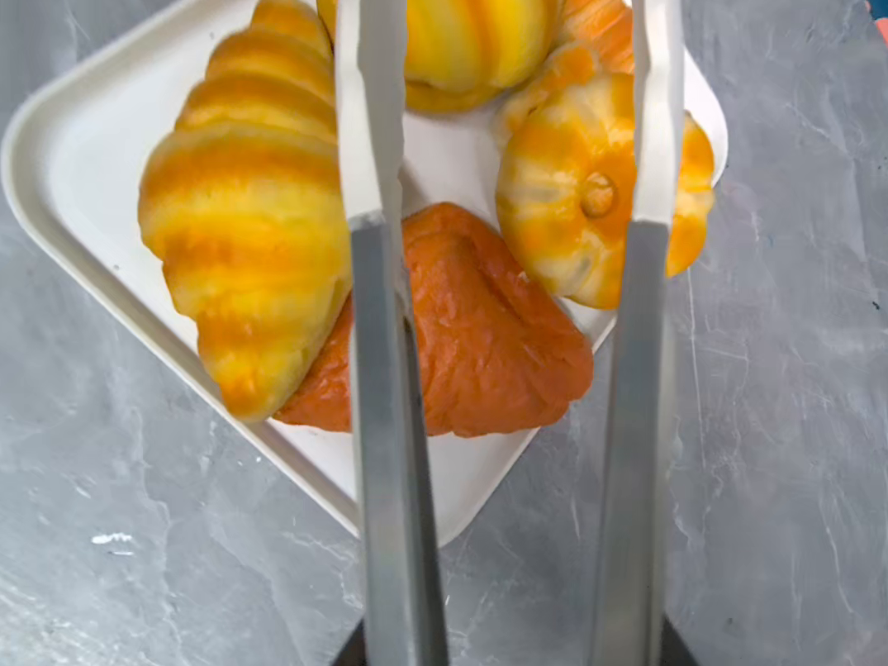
How far is it from the fingertips to the fake bread at pixel (272,216)?
Around 5.0 inches to the fake bread at pixel (272,216).

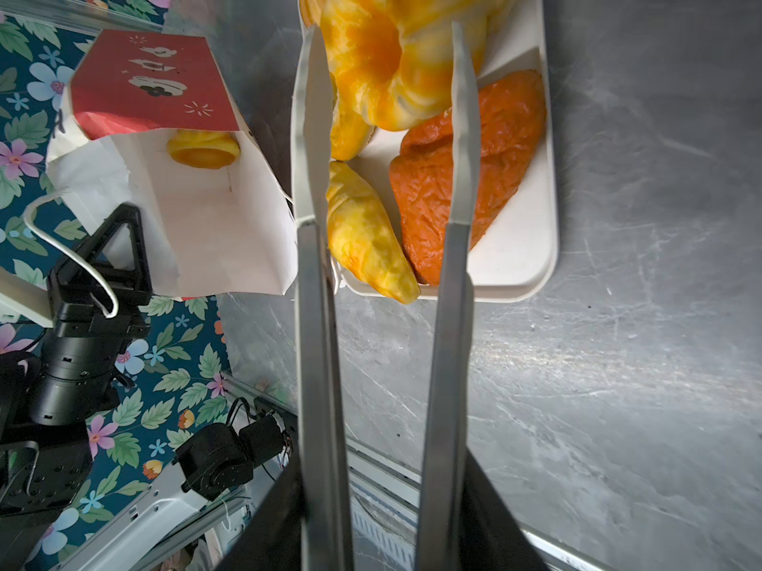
How far is it from the fingertips to the curled bun at pixel (391,64)?
Around 7.4 inches to the curled bun at pixel (391,64).

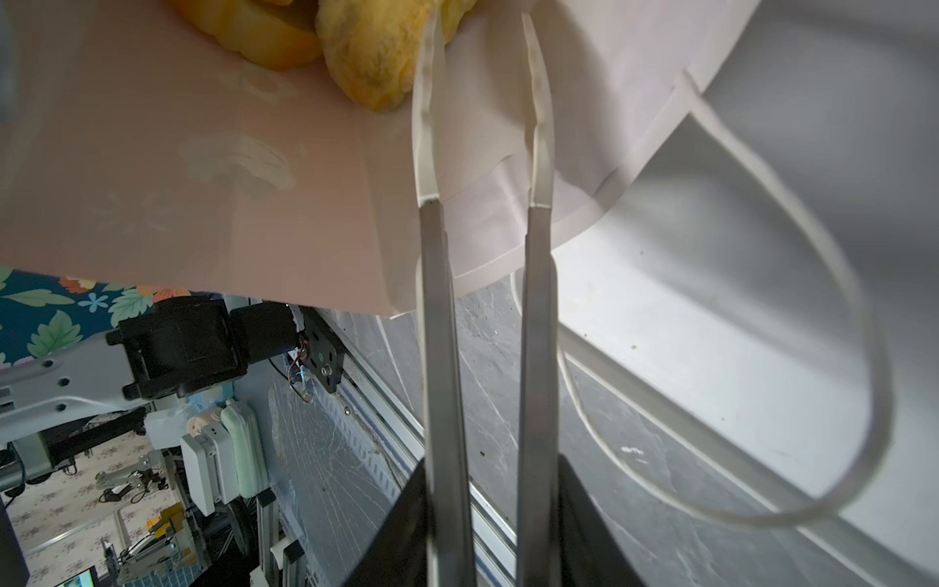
How far is it from the fingertips to the fake bread at pixel (366,55)?
Around 6.4 inches to the fake bread at pixel (366,55).

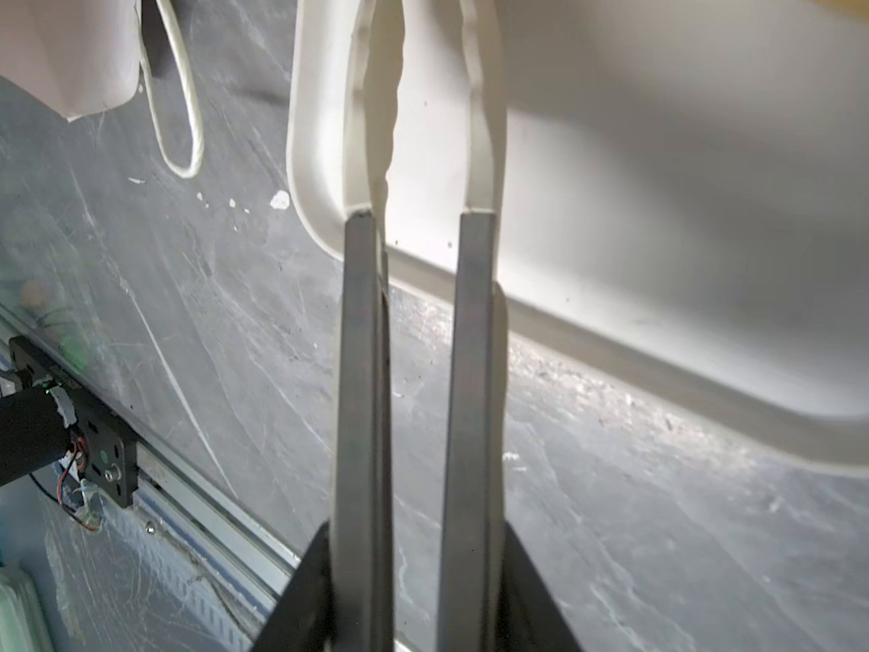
How far is it from the fingertips to the white tray at pixel (716,245)?
Around 4.3 inches to the white tray at pixel (716,245).

